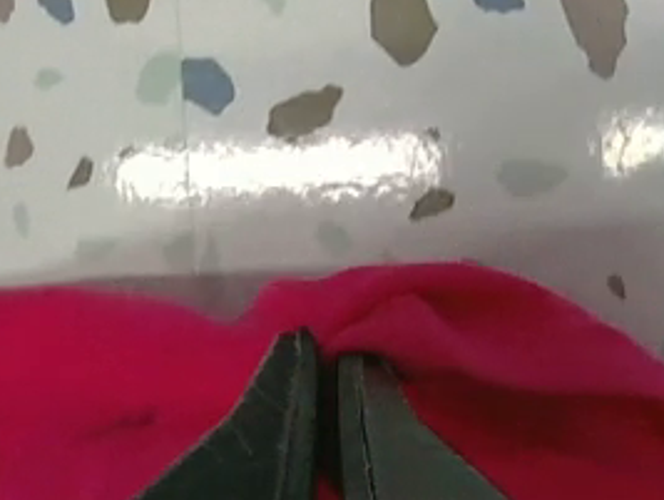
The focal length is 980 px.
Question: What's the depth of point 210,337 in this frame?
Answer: 22.4 centimeters

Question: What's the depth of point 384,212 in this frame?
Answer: 21.5 centimeters

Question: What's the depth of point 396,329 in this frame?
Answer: 15.7 centimeters

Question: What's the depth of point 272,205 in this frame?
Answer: 22.5 centimeters

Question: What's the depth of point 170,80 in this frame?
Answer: 23.2 centimeters

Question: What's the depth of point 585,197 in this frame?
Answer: 19.8 centimeters

